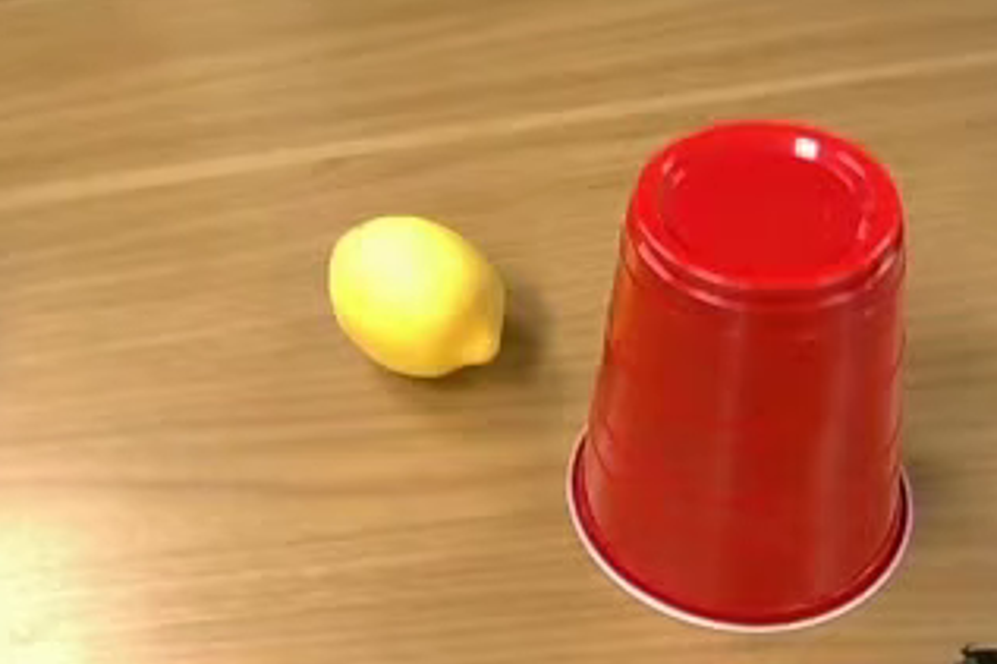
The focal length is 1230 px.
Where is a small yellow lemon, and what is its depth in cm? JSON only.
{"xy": [416, 300], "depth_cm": 38.7}
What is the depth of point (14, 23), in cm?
64.3
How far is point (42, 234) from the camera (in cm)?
50.8
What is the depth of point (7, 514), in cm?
40.2
